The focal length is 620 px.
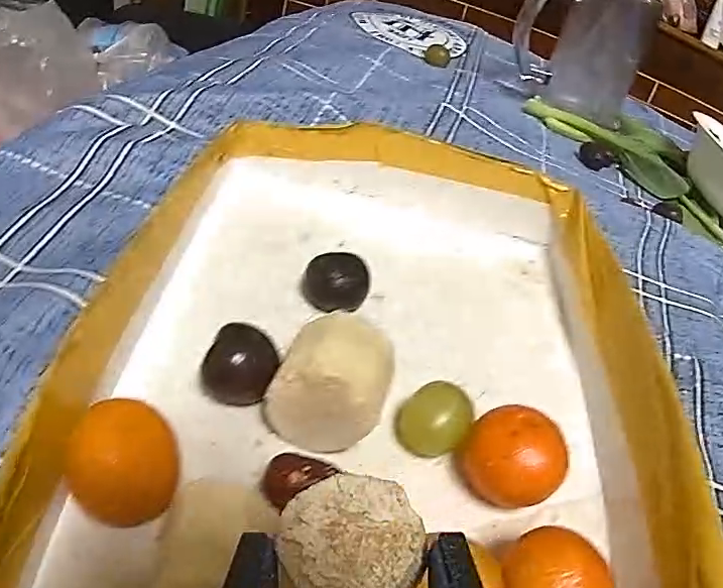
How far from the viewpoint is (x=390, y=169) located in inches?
12.54

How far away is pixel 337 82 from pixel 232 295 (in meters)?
0.274

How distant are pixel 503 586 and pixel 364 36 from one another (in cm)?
54.4

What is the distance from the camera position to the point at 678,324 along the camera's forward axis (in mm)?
326

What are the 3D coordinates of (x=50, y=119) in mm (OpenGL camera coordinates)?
(-180, 108, -323)

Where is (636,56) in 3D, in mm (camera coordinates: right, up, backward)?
(246, 223, -496)

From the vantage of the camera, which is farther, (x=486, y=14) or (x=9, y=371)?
(x=486, y=14)

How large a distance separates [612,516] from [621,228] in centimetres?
22.2

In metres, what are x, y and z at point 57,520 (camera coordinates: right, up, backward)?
(-0.088, -0.063, -0.155)

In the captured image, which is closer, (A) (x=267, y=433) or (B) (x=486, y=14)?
(A) (x=267, y=433)

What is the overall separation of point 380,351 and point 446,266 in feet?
0.378

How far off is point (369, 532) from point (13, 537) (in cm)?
9.2

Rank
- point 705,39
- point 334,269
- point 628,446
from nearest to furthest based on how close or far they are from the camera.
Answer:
1. point 628,446
2. point 334,269
3. point 705,39

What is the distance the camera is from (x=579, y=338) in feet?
0.894

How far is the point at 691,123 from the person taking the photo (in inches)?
43.10

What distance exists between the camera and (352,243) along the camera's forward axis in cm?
30.1

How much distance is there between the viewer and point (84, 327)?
0.169 meters

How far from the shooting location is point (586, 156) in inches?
18.69

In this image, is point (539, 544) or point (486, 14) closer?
point (539, 544)

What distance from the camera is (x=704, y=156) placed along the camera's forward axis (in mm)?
461

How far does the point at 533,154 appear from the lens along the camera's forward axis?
0.457m

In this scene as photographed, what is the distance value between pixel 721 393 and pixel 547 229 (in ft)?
0.424

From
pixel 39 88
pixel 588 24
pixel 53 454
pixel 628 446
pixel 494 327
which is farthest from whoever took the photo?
pixel 39 88
